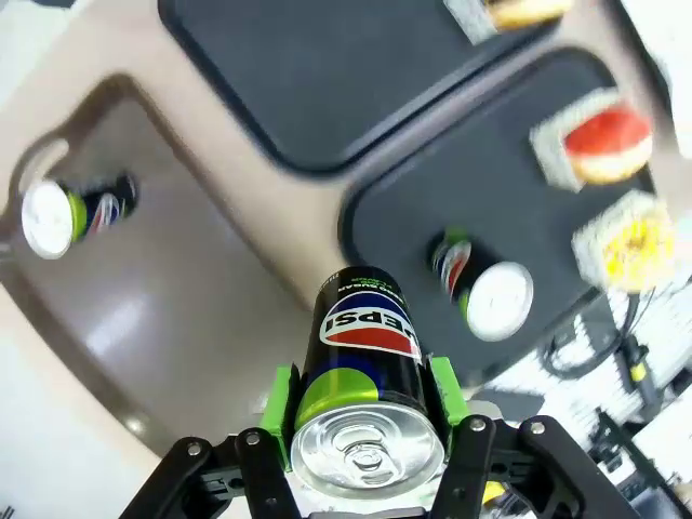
What's the distance to the spot at (624,341) from the camera position? In m, please. No need to be exact. 0.59 m.
Give the depth of the Pepsi can seen at (368,324) relative to the camera. In m, please. No need to be exact. 0.14 m.
Compute the norm of the vector from the Pepsi can seen at (368,324) to the spot at (431,275). In m, please. No need to be exact. 0.25 m.
Please report how much more distance separates the camera from the spot at (337,245) than from the spot at (350,364). In m, please. No need to be exact. 0.24 m.
Less than 0.7 m from the camera: is that where the spot at (188,253) is? Yes.
Measure the straight-line distance from the spot at (337,245) to the spot at (624,341). In m, please. No need to be exact. 0.60 m.
What distance separates the spot at (466,359) from the camera? In m, please. No need to be exact. 0.41 m.
Please report the distance between the lens and the spot at (431,275). In m, please. No need to be exact. 0.38 m.
